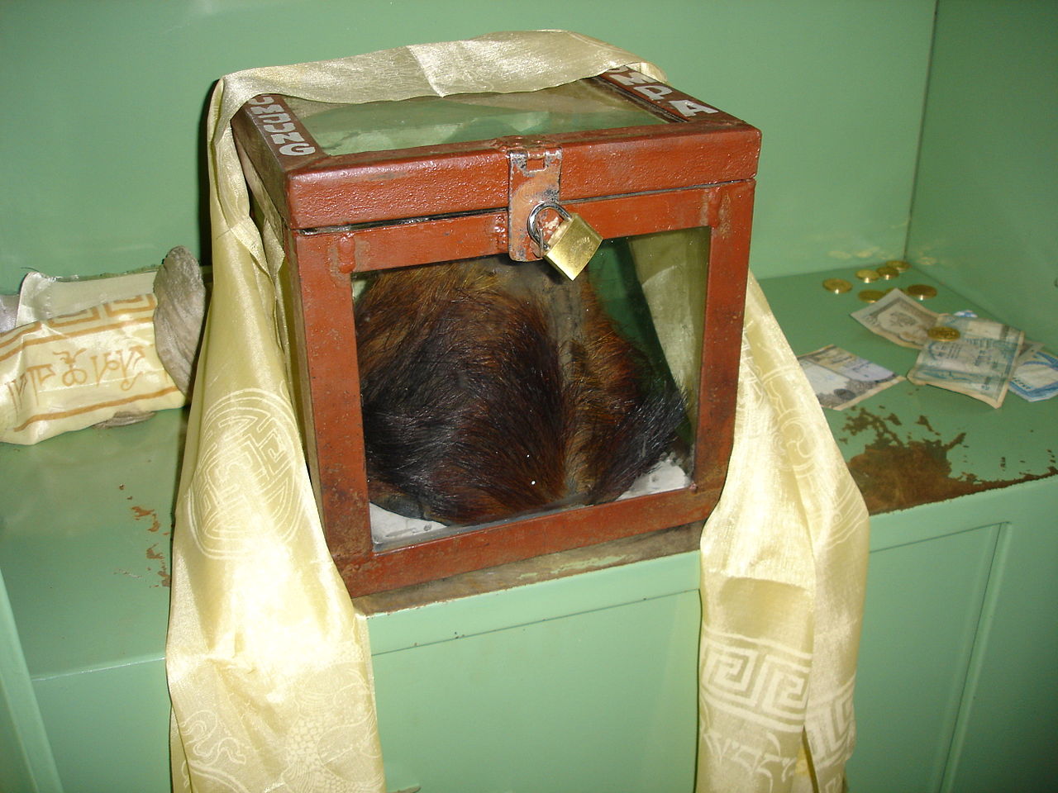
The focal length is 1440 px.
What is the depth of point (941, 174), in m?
1.395
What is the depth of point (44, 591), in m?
0.989
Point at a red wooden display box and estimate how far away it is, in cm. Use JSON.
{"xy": [491, 221], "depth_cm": 88.4}
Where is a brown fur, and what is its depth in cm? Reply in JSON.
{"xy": [499, 392], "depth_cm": 99.7}
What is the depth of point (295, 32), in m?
1.196
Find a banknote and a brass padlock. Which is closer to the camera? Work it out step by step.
Banknote: at (970, 358), depth ≈ 125.8 cm
Brass padlock: at (565, 240), depth ≈ 87.4 cm
Compare the depths: 87.4 < 125.8
Answer: brass padlock
